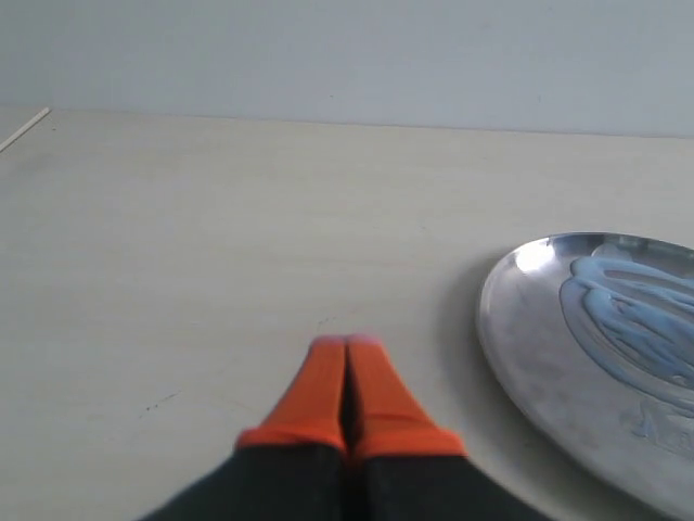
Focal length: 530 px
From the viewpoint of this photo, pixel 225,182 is 513 millimetres away.
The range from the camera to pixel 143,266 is 405 millimetres.
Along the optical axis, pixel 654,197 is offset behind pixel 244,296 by 149 millimetres.
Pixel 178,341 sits 345 millimetres from the camera.
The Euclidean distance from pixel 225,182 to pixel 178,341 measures 205 millimetres.
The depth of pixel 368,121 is 638 millimetres.
